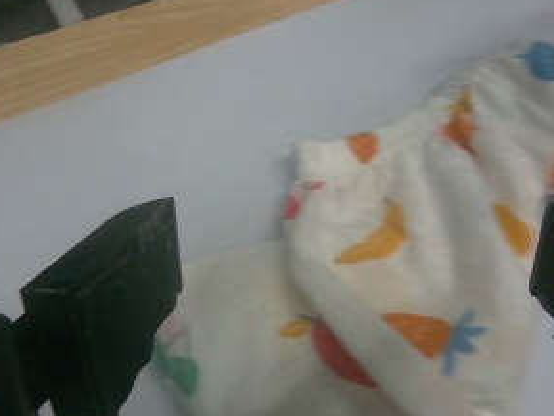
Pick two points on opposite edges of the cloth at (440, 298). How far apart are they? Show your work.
Physical span ≈ 14.4 cm
Endpoints: (324, 142), (515, 399)
Span in pixels = √((515 − 324)² + (399 − 142)²) = 320 px
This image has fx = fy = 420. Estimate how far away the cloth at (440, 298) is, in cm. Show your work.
Distance = focal length × physical span / span in pixels = 420 × 14.4 / 320 = 18.9 cm
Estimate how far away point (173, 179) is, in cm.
20.6
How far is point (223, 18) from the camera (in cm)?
31.8
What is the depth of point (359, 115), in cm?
23.6
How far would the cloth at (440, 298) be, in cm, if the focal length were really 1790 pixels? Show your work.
Distance = focal length × physical span / span in pixels = 1790 × 14.4 / 320 = 80.5 cm
